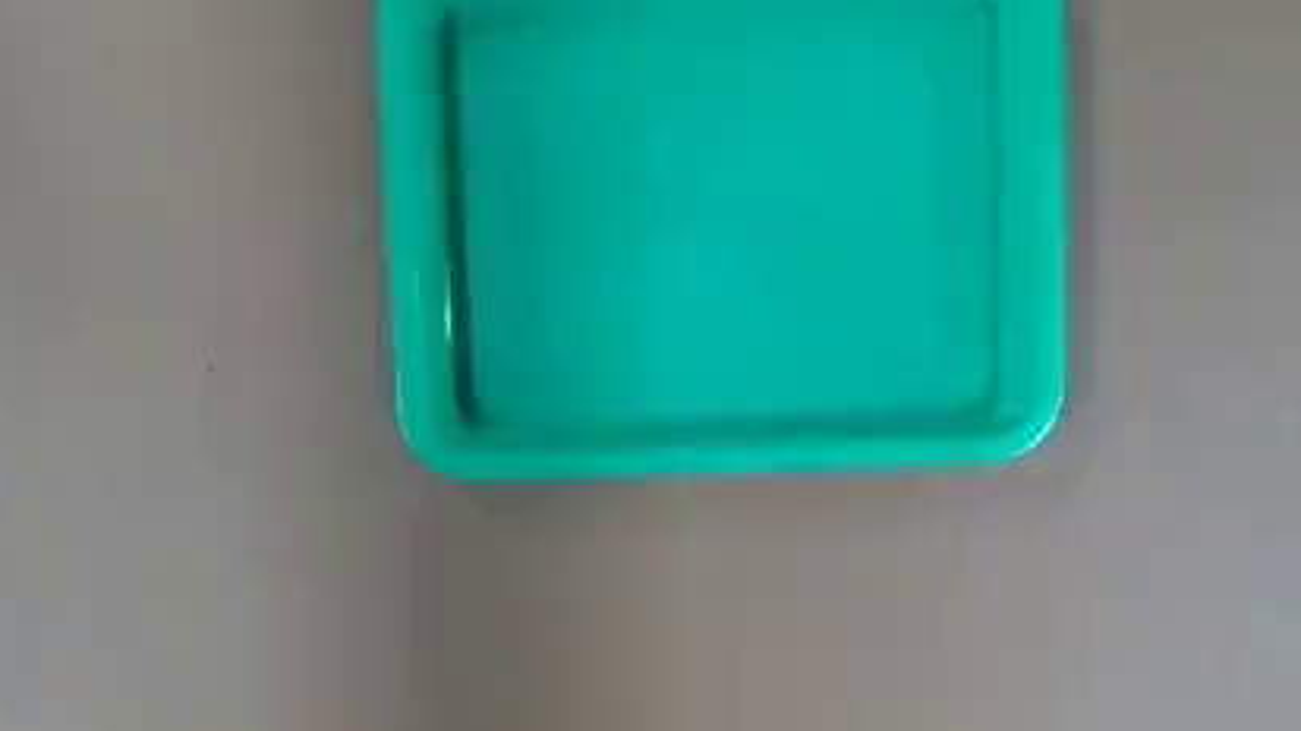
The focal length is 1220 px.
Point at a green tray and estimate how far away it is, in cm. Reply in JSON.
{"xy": [729, 193], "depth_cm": 62.2}
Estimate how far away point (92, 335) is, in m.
0.639
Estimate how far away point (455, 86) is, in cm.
62.1
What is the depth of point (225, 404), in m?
0.641
